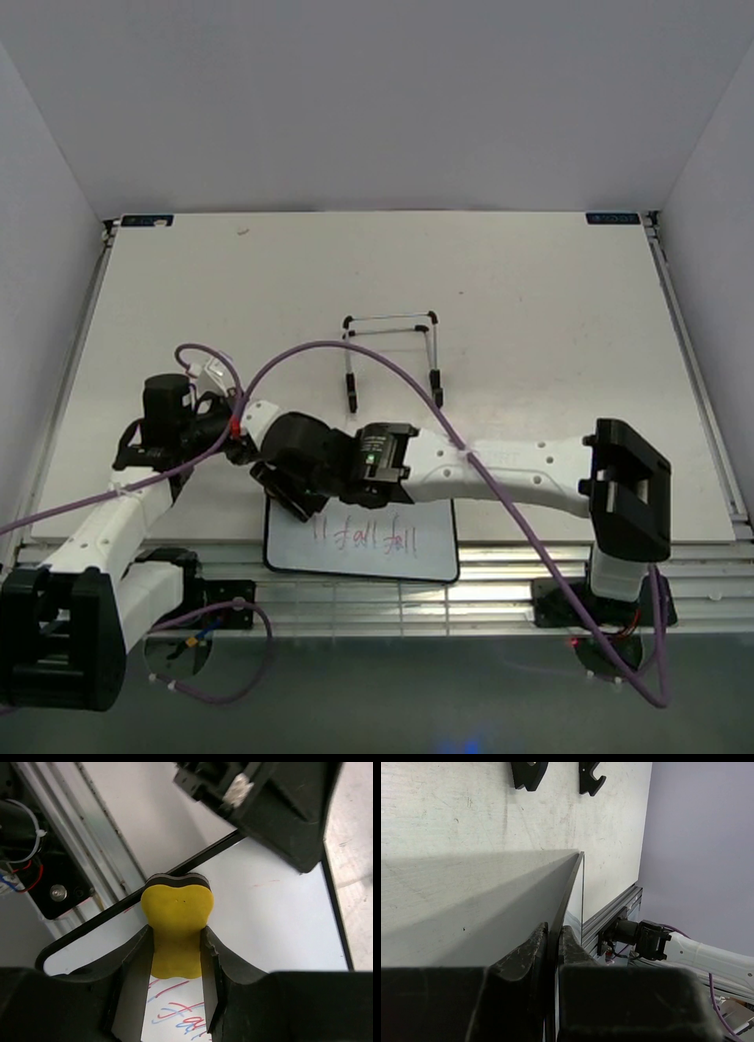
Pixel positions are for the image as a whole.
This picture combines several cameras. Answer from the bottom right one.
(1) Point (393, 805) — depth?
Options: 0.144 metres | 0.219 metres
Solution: 0.144 metres
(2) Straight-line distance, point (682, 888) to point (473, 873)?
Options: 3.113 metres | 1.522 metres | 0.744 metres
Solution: 0.744 metres
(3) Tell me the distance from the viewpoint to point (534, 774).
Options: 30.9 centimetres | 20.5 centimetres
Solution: 20.5 centimetres
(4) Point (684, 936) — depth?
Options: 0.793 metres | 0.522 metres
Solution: 0.522 metres
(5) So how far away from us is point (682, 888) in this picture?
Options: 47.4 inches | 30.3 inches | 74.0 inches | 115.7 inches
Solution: 30.3 inches
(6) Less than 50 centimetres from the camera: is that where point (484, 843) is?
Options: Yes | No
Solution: Yes
